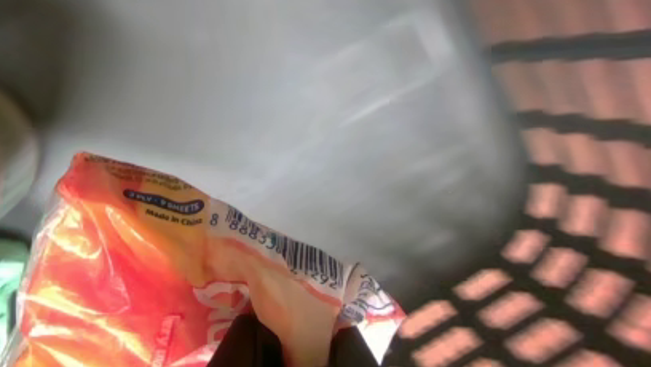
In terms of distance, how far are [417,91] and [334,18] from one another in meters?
0.055

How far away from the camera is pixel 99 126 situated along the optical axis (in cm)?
22.8

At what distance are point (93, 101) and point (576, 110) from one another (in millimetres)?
207

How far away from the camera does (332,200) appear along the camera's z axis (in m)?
0.263

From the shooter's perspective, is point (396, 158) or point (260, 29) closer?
point (260, 29)

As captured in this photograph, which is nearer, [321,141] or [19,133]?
[19,133]

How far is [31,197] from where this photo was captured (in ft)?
0.756

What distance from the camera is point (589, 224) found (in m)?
0.235

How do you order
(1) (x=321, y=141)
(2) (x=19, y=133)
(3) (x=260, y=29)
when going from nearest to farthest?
1. (2) (x=19, y=133)
2. (3) (x=260, y=29)
3. (1) (x=321, y=141)

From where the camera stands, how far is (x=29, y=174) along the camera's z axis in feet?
0.724

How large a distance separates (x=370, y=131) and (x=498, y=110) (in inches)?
2.53

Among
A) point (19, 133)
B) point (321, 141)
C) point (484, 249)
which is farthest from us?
point (484, 249)

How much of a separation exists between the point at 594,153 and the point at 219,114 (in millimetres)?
163

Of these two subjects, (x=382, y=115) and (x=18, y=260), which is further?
(x=382, y=115)

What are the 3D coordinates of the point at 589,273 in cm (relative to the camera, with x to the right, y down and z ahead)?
(11.1, 3.8, 22.7)

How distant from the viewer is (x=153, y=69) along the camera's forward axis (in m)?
0.227

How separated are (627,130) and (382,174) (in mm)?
108

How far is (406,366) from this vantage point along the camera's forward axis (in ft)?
0.786

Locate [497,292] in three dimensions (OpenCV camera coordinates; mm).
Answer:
(80, 51, 251)

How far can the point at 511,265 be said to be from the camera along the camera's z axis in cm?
25.9

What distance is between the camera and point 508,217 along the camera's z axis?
0.275 meters

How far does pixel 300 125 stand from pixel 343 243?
0.066 metres

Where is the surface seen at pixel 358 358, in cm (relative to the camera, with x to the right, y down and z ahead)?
(0.5, 2.6, 7.8)
